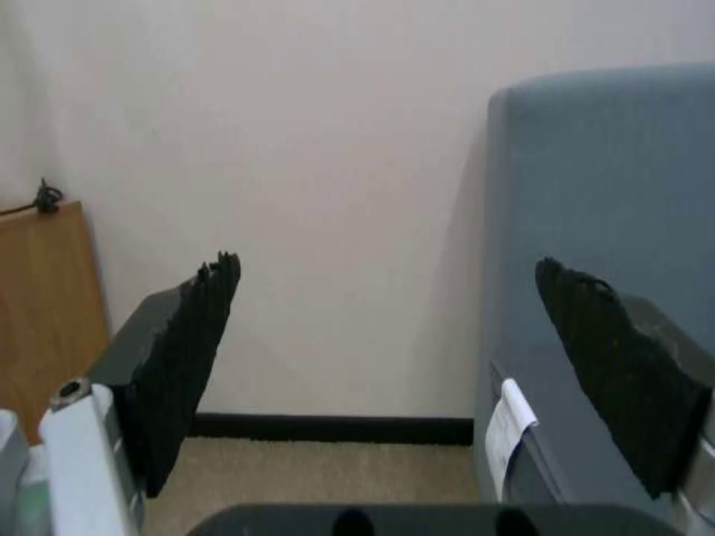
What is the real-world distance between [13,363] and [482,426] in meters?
0.853

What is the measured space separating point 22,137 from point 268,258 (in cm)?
56.7

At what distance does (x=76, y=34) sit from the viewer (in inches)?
28.97

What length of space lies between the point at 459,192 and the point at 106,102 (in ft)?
2.432

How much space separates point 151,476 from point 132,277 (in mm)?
878

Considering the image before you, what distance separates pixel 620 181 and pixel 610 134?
56mm

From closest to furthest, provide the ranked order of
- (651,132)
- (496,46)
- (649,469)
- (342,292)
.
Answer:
(649,469), (651,132), (496,46), (342,292)

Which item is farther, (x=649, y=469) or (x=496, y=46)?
(x=496, y=46)

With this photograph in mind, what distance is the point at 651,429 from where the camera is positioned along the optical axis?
82 mm

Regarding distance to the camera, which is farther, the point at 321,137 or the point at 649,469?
the point at 321,137

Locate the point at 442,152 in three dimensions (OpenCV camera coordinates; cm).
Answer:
(16.4, -16.8, 71.5)

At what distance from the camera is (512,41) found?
26.14 inches

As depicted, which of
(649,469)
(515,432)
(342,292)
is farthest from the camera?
(342,292)

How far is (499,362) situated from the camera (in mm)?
525

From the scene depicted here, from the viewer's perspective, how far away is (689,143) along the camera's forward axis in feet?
1.754

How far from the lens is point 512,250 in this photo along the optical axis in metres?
0.586

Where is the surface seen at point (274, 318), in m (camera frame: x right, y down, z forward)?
(-0.188, 0.089, 0.814)

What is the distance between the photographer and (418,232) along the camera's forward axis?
75.0 centimetres

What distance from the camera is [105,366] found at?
0.263 ft

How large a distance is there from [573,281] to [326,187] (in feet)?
2.183

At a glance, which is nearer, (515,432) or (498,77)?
(515,432)

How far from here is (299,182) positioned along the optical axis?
2.458 ft

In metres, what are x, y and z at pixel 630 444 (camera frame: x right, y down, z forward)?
(0.066, 0.032, 0.088)
